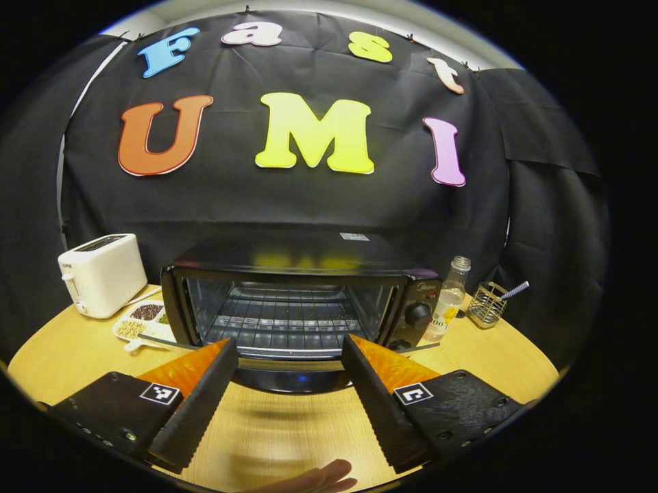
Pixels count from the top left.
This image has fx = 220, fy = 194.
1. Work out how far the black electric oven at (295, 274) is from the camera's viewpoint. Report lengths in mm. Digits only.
212
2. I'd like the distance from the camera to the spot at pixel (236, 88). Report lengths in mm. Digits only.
449
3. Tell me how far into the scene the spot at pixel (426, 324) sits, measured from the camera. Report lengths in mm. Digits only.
256
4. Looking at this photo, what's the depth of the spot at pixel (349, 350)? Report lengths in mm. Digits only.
136
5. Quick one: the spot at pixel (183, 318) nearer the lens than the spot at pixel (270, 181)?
Yes
